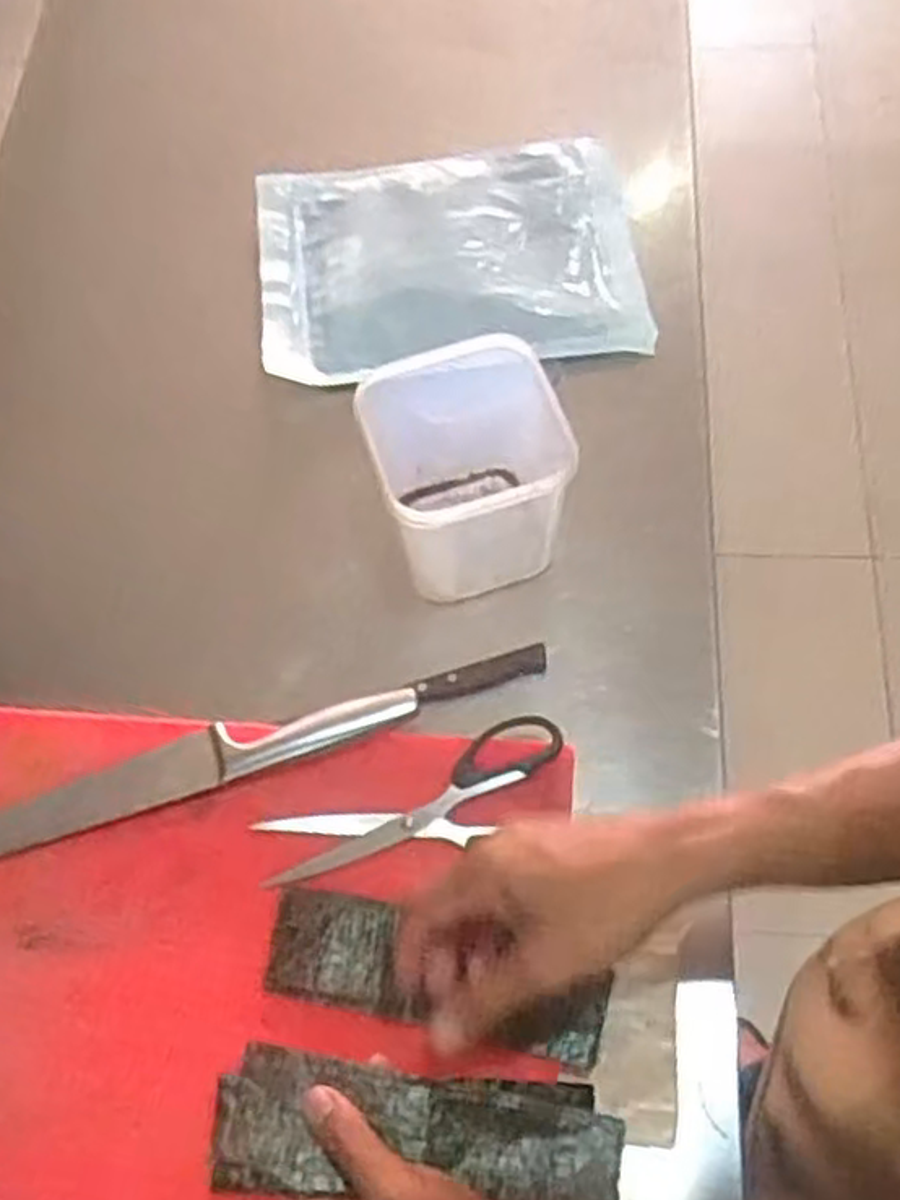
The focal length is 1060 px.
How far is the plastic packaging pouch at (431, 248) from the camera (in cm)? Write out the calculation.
Edge pixels: (259, 287), (636, 248)
True size: about 29.7 cm
Apparent size = sqrt((636 - 259)^2 + (287 - 248)^2) = 379 px
Distance = focal length * true size / apparent size = 1060 * 29.7 / 379 = 83.1 cm
